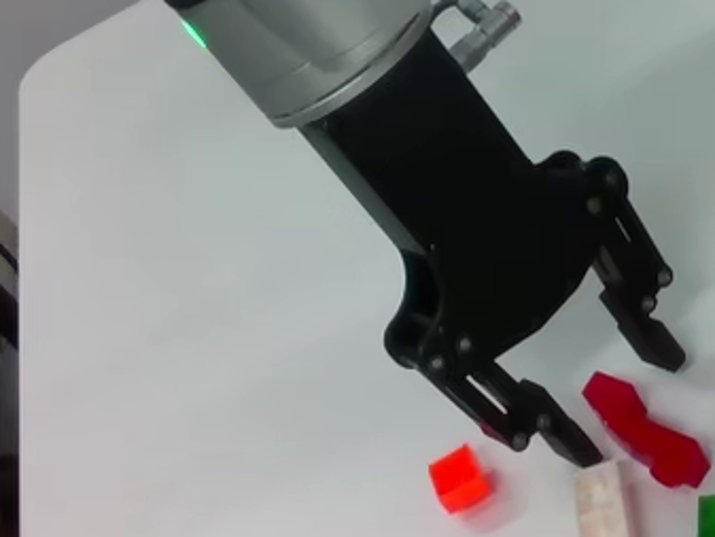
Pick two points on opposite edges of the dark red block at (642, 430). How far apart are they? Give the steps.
Actual size ≈ 5.1 cm
Edge pixels: (586, 382), (702, 482)
Apparent size = √((702 - 586)² + (482 - 382)²) = 153 px
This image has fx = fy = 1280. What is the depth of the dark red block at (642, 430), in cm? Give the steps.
Depth = focal length × actual size / apparent size = 1280 × 5.1 / 153 = 42.7 cm
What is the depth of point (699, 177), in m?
0.487
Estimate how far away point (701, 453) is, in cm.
39.0
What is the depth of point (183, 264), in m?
0.579
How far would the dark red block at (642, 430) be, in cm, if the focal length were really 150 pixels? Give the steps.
Depth = focal length × actual size / apparent size = 150 × 5.1 / 153 = 5.0 cm
